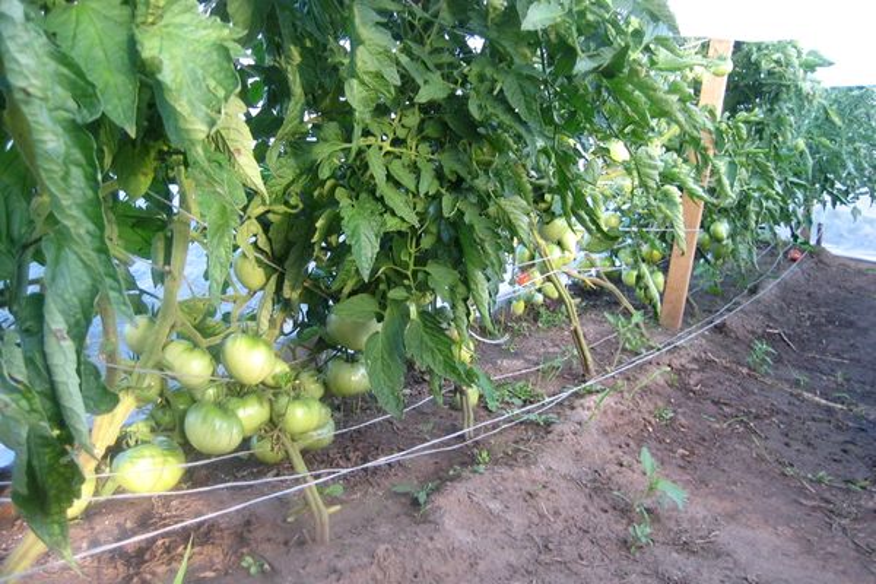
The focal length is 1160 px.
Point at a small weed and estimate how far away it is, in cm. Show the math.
Location: (650, 497)
Edges: (635, 552), (650, 451)
Size in the image = sqrt((650 - 635)^2 + (552 - 451)^2) = 102 px
True size: about 15.3 cm
Depth = focal length * true size / size in the image = 1160 * 15.3 / 102 = 174.0 cm
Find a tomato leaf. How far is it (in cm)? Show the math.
Location: (389, 359)
Edges: (387, 410), (390, 302)
Size in the image = sqrt((390 - 387)^2 + (410 - 302)^2) = 108 px
True size: about 14.2 cm
Depth = focal length * true size / size in the image = 1160 * 14.2 / 108 = 152.5 cm
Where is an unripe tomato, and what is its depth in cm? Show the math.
Location: (149, 466)
Edges: (114, 475), (184, 457)
Size in the image = sqrt((184 - 114)^2 + (475 - 457)^2) = 72 px
True size: about 8.8 cm
Depth = focal length * true size / size in the image = 1160 * 8.8 / 72 = 141.8 cm
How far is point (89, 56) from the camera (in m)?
1.005
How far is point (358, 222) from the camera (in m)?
1.425
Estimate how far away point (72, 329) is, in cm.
102.6
